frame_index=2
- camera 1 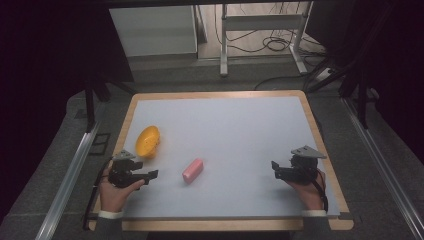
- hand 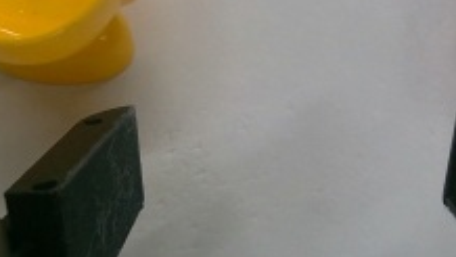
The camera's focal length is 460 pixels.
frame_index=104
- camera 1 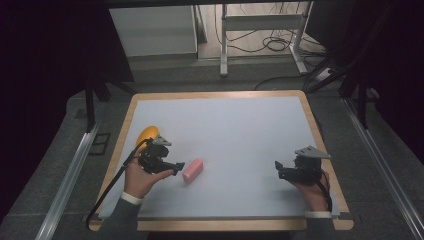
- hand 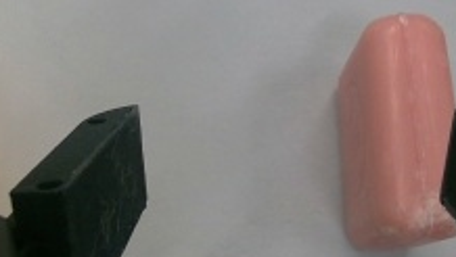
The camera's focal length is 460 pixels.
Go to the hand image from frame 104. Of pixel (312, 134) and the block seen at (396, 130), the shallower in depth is the block seen at (396, 130).
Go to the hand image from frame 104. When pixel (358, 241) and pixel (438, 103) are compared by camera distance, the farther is pixel (358, 241).
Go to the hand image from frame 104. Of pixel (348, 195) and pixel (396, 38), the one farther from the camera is pixel (348, 195).
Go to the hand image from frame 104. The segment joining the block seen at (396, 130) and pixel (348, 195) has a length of 4.4 centimeters.
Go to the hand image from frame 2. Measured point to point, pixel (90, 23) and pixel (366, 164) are 10.1 centimeters apart.
